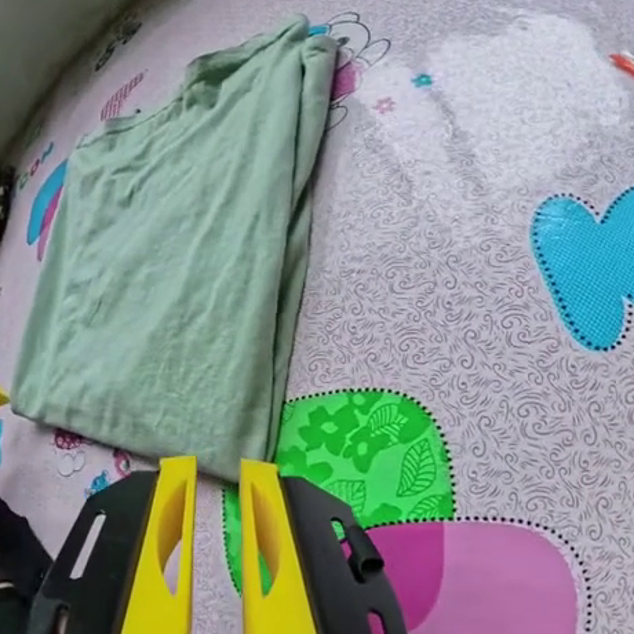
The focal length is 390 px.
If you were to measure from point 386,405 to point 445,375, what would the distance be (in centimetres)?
3.4

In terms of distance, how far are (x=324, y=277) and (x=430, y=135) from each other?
0.383 ft

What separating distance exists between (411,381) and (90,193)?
0.43 meters

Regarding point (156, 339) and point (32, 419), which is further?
point (32, 419)

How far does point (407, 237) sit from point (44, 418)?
1.241 feet

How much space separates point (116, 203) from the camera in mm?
393

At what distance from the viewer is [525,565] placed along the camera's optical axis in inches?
5.64

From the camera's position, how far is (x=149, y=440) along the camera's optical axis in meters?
0.25

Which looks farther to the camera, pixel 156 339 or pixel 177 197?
pixel 177 197

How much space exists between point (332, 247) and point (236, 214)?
78 mm

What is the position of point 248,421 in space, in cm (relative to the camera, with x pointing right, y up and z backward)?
(-4.0, -6.0, -22.1)

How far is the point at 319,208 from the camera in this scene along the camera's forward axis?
0.26m

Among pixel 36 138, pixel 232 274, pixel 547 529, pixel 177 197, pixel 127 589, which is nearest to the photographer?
pixel 127 589

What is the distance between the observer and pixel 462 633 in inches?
5.53

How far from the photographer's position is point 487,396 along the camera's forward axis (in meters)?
0.18

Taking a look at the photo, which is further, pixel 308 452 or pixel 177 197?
pixel 177 197

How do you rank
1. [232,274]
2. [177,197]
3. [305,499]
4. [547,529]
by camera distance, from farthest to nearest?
[177,197] → [232,274] → [547,529] → [305,499]

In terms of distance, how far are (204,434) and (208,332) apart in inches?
2.77

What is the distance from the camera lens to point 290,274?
25.4cm

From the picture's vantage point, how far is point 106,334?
313 millimetres

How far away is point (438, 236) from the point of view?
21.9 centimetres

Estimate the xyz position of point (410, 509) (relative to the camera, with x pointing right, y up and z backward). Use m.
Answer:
(0.050, -0.090, -0.176)

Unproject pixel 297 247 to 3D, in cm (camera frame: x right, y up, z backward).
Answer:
(-1.2, 4.5, -25.7)
